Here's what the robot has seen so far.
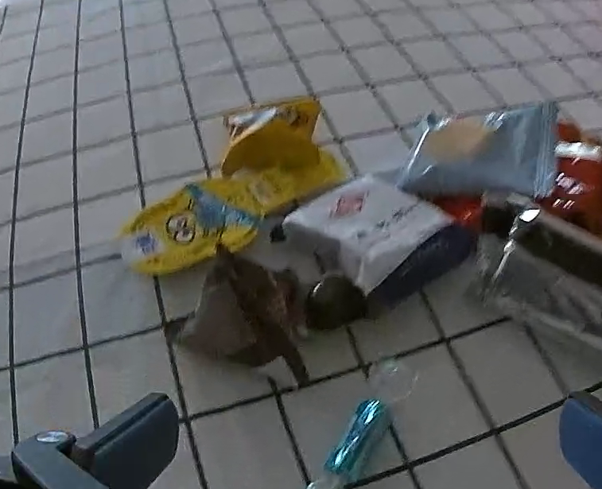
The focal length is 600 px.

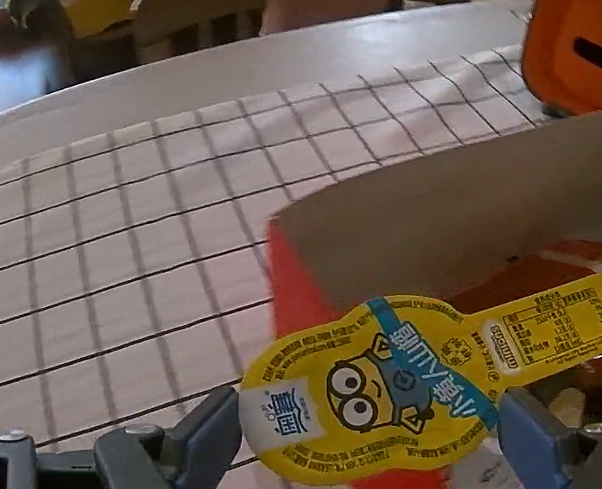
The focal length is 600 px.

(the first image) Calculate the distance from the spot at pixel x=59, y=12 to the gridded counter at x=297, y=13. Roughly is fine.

roughly 22 cm

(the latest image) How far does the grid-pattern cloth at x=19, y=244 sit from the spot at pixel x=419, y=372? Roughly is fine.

35 cm or so.

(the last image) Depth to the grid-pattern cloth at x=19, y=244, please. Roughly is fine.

It's about 41 cm away.

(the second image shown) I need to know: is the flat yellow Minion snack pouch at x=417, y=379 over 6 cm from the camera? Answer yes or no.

Yes

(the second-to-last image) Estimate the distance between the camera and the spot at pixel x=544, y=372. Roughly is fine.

I'd estimate 24 cm.

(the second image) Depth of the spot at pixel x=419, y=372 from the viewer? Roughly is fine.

15 cm, roughly.

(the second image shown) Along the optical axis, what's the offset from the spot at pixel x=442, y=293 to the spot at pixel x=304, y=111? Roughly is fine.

The spot at pixel x=304, y=111 is farther by 14 cm.

